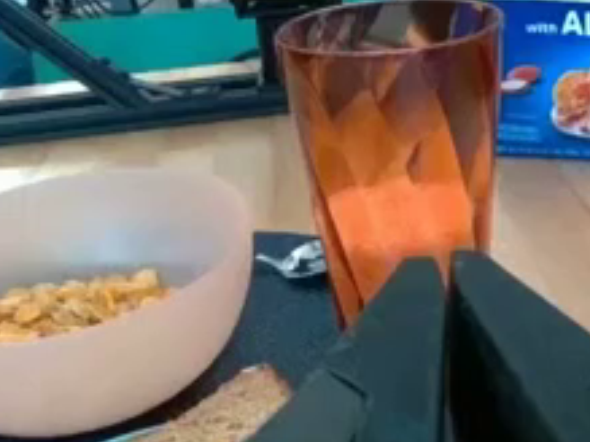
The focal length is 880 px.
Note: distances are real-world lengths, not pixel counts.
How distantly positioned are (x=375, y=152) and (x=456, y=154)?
0.031m

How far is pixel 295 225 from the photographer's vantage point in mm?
556

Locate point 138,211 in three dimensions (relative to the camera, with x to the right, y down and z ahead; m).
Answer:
(-0.084, -0.006, 0.486)

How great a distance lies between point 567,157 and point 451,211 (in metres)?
0.284

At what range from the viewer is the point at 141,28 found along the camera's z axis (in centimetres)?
192.8

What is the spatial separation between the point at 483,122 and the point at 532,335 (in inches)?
10.28

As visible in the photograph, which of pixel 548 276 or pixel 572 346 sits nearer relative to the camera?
pixel 572 346

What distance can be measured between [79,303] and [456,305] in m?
0.372

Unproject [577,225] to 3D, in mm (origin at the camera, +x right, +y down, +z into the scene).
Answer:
(166, 2, 508)

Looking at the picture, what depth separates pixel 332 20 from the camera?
38.2cm

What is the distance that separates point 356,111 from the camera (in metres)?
0.322

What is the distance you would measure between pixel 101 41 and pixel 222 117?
127.6 centimetres

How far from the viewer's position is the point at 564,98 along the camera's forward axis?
1.884 ft

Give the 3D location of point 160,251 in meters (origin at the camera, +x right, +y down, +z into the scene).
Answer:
(-0.072, 0.016, 0.484)

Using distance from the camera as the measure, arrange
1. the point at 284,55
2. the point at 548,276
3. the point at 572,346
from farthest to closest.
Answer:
the point at 548,276
the point at 284,55
the point at 572,346

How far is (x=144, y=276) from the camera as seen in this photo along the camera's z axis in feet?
1.564

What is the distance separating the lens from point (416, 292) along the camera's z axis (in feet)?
0.309

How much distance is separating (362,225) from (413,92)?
0.060 meters

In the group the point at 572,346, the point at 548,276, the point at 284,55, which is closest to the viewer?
the point at 572,346

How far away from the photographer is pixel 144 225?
1.594ft

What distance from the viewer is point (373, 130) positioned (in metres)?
0.324
